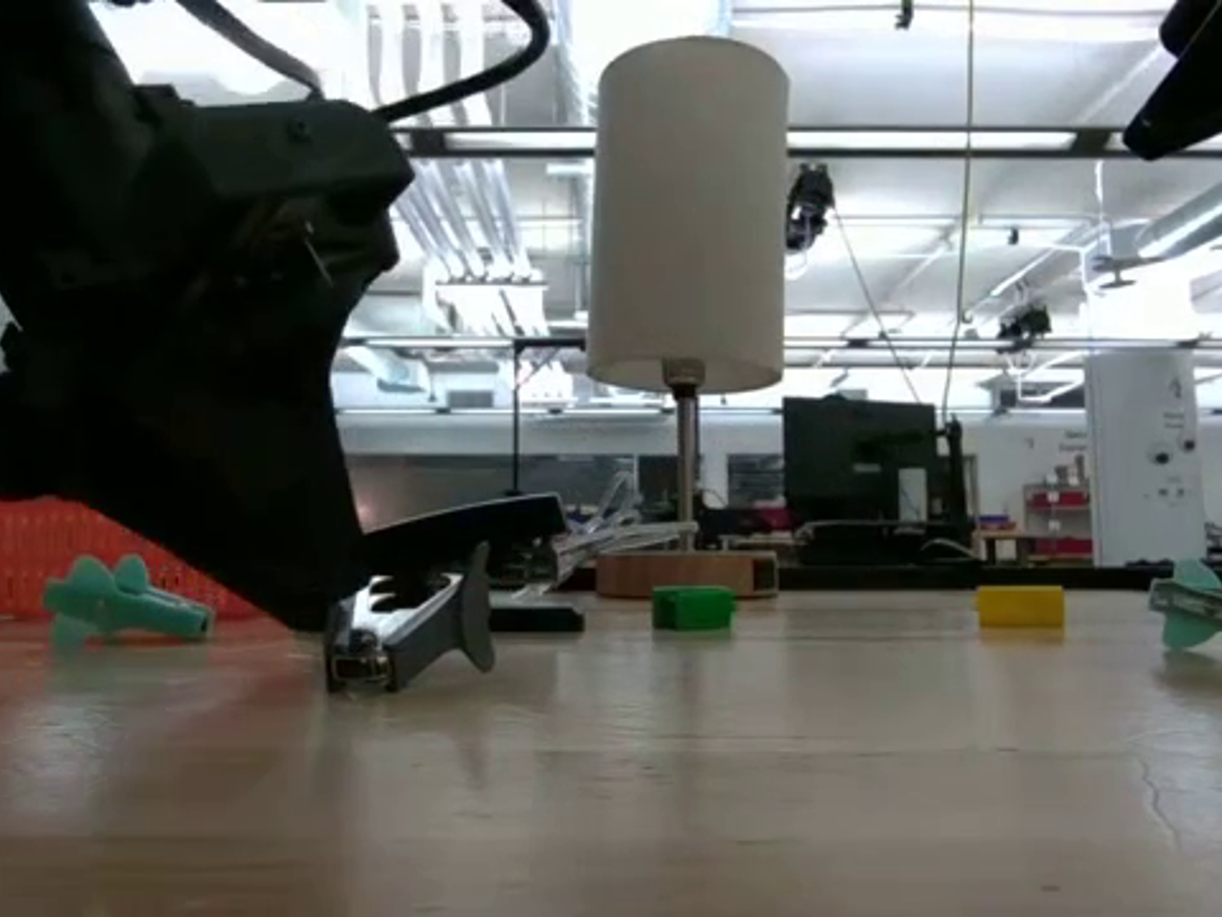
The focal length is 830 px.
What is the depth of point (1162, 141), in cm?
22.6
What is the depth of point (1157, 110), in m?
0.214
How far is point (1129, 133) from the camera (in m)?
0.229
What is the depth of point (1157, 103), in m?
0.213
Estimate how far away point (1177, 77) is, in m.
0.211
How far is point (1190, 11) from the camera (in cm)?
28.6
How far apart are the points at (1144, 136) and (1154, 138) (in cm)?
0.3
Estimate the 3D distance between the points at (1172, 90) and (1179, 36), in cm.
12.2
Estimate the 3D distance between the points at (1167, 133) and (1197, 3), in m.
0.103
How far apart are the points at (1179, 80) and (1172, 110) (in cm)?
0.7
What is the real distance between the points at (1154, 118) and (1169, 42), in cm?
12.2
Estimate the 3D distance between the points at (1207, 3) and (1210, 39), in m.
0.124
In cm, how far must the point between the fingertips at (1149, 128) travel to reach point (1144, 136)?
0.6
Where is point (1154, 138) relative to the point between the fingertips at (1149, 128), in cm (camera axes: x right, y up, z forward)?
0.4, -0.1, 0.5
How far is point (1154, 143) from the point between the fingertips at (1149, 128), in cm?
0.7
